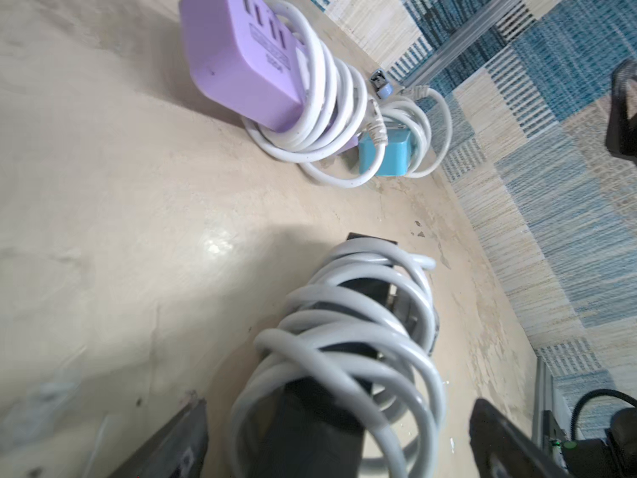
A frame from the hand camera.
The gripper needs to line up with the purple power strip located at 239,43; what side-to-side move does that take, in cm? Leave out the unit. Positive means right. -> -4.5
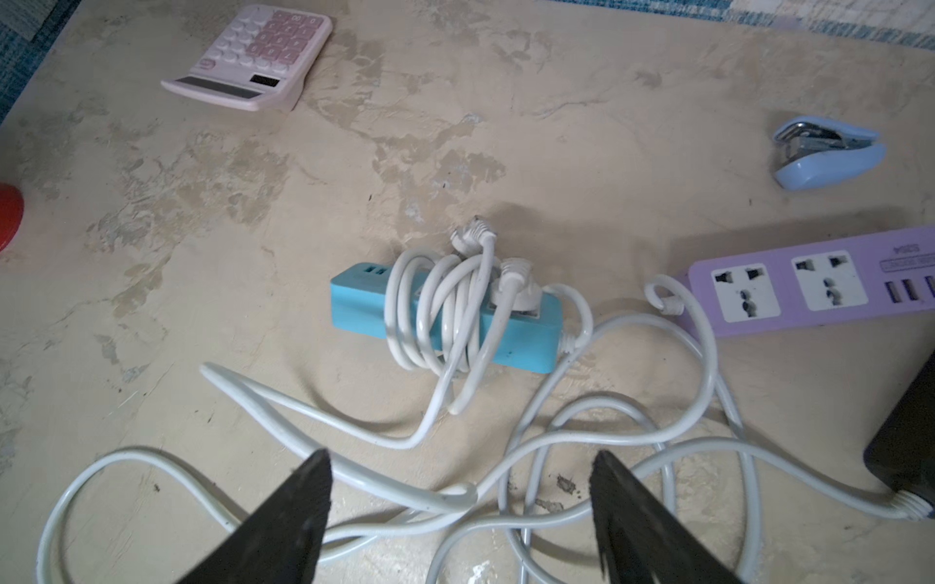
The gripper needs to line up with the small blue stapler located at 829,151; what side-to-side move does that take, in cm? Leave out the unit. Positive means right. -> 26.1
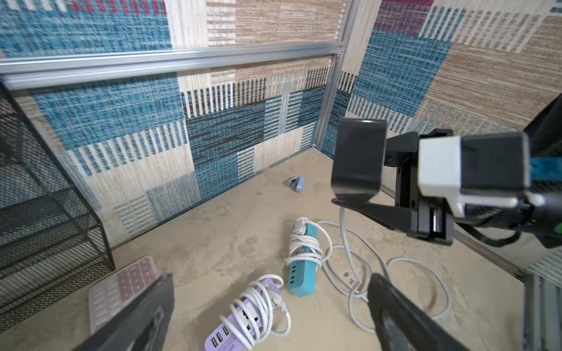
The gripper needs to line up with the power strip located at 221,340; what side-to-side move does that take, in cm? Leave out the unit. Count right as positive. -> -7.9
